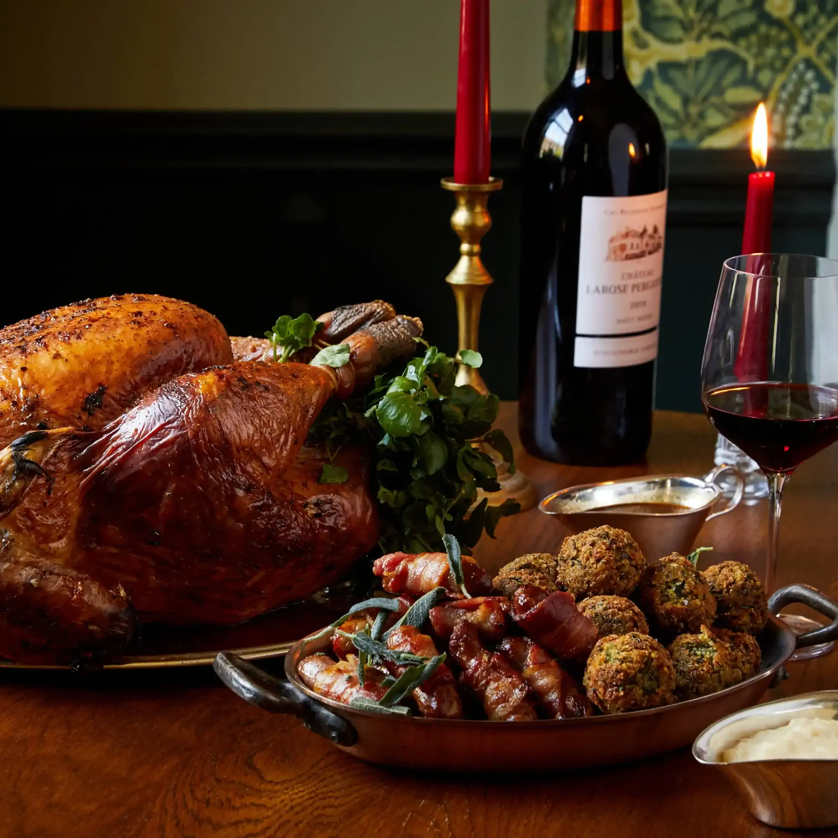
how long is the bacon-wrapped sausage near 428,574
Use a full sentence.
Along its longest axis, the bacon-wrapped sausage near 428,574 measures 6.6 centimetres.
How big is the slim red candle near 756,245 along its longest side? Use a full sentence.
The estimated length of the slim red candle near 756,245 is 19.8 centimetres.
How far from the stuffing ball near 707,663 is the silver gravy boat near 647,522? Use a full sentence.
The segment joining the silver gravy boat near 647,522 and the stuffing ball near 707,663 has a length of 22.3 centimetres.
